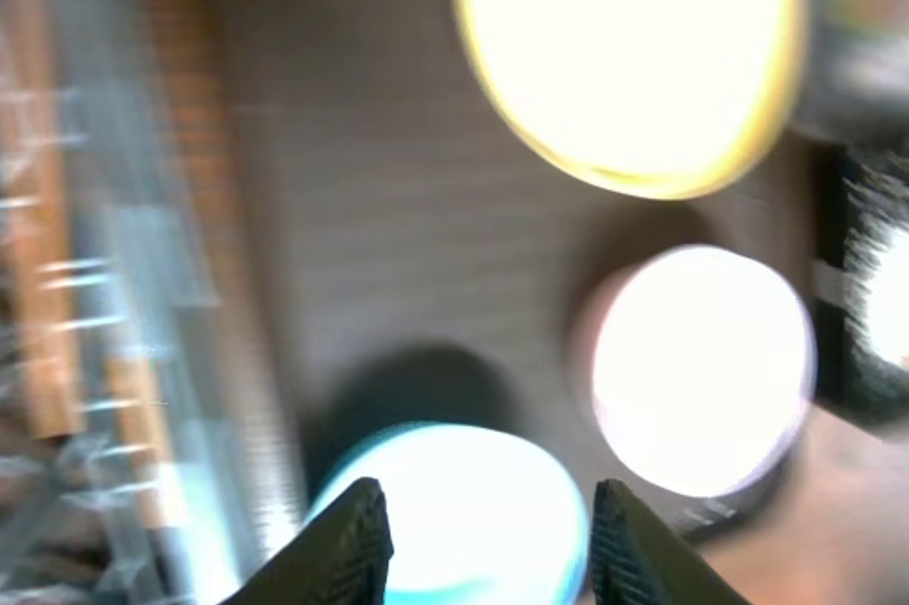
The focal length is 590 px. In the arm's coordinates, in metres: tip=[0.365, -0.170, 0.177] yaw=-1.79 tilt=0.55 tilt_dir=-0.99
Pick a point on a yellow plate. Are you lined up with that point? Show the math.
Yellow plate: at (640, 69)
Where the gripper would land: (321, 350)
Error right in the picture ~ 0.162 m
Error up in the picture ~ 0.142 m
Picture right, in the arm's axes = (cos(yaw), sin(yaw)) = (cos(-1.79), sin(-1.79)) = (-0.217, -0.976)
Picture up, in the arm's axes = (-sin(yaw), cos(yaw)) = (0.976, -0.217)
Move = error right * picture right + error up * picture up = 0.162 * (-0.217, -0.976) + 0.142 * (0.976, -0.217) = (0.103, -0.189) m
Goal = tip + move = (0.365, -0.170) + (0.103, -0.189) = (0.468, -0.359) m
Distance to move = sqrt(0.103**2 + (-0.189)**2) = 0.215 m
Lined up (within 0.02 m)? 0.215 >= 0.02, so no
